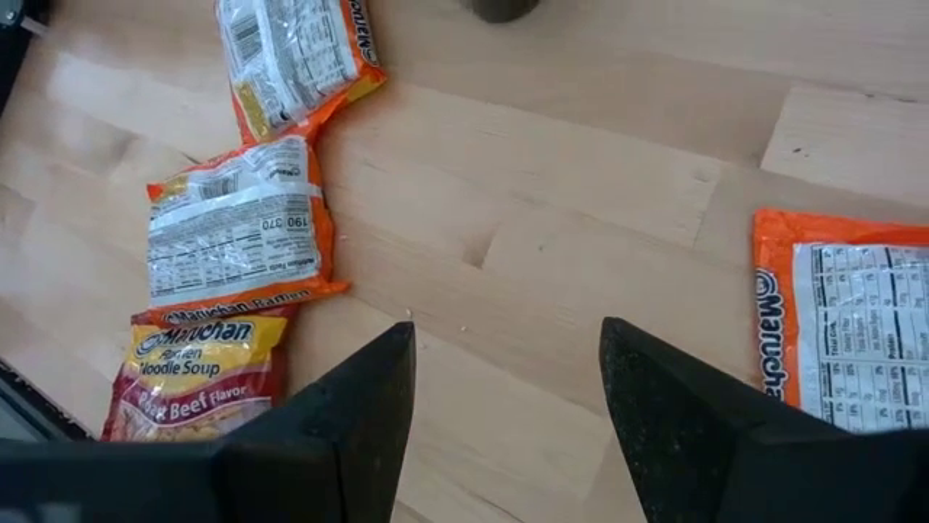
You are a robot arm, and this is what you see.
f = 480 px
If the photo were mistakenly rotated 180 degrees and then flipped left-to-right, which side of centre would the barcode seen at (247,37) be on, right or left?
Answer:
left
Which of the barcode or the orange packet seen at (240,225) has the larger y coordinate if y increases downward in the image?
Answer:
the orange packet
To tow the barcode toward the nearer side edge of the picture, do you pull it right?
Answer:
no
